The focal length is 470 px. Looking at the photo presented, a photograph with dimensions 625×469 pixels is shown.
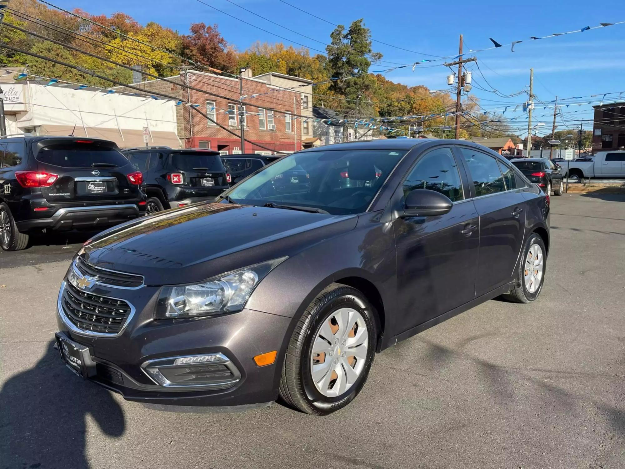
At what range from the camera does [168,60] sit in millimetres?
45531

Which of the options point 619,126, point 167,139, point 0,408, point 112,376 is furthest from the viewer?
point 619,126

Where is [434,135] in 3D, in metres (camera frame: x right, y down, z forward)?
(12.89, -10.44, 50.06)

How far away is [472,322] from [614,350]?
1.15 meters

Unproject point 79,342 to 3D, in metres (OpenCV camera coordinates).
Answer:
(-1.29, 0.60, 2.62)

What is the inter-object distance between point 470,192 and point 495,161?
0.87 m

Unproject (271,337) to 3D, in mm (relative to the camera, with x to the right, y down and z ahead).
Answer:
(-213, 535, 2455)

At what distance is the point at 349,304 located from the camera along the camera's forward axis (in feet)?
9.37

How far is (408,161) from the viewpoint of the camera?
3.61 meters

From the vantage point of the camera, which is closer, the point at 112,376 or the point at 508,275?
the point at 112,376

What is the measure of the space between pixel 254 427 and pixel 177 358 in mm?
743

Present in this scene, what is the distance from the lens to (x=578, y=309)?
4918mm

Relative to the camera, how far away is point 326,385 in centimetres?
278

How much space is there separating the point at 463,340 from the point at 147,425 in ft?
8.62

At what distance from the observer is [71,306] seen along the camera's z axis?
2.82m

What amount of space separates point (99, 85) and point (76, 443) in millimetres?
40440

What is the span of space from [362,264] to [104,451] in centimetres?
177

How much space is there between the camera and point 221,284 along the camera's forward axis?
2.42 m

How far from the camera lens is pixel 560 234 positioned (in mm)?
9906

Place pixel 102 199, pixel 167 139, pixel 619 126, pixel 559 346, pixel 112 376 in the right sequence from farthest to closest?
pixel 619 126, pixel 167 139, pixel 102 199, pixel 559 346, pixel 112 376

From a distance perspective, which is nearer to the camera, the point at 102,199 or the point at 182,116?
the point at 102,199

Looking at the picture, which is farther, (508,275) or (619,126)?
(619,126)

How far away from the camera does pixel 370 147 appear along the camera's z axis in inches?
160
